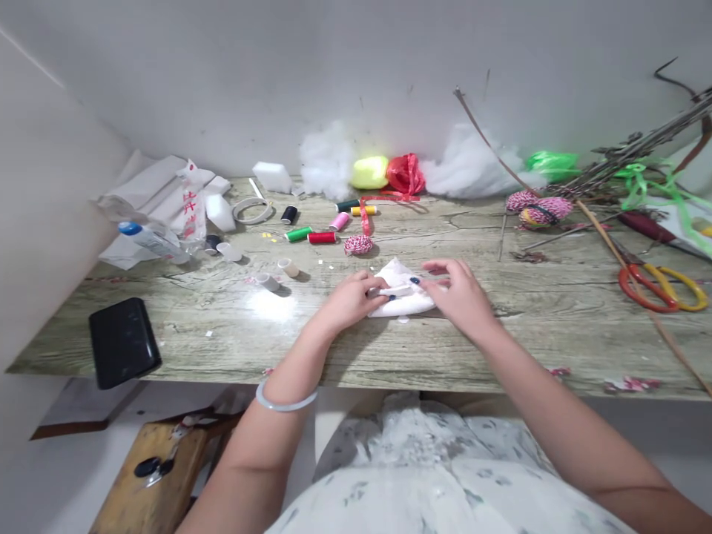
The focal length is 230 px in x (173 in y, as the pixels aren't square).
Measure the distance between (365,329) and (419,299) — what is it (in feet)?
0.33

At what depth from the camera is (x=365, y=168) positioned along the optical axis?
50.0 cm

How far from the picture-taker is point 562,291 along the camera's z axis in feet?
1.27

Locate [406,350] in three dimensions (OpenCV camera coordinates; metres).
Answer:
(0.072, 0.157, 0.337)

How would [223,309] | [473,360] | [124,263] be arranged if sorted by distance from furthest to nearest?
[124,263] → [223,309] → [473,360]

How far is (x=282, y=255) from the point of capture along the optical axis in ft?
1.45

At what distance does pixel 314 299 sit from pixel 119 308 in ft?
1.05

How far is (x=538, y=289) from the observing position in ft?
1.27

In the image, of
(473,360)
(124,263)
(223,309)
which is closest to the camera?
(473,360)

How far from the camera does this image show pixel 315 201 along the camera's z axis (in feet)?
1.73

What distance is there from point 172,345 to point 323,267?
0.930 feet

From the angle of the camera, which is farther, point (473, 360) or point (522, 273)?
point (522, 273)

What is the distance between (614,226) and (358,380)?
59.1cm

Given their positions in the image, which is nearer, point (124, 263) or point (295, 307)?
point (295, 307)

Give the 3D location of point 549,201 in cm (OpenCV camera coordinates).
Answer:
(33.4, -15.0, 41.3)

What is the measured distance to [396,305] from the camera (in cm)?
34.7

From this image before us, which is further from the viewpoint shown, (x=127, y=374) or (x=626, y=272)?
(x=626, y=272)

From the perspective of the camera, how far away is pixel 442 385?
31.0 cm

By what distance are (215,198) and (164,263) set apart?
19.5 centimetres

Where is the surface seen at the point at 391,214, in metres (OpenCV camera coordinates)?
(0.074, -0.150, 0.499)

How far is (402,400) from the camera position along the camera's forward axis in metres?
0.45

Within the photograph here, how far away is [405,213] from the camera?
50.0 cm

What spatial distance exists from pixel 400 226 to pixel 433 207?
104 mm
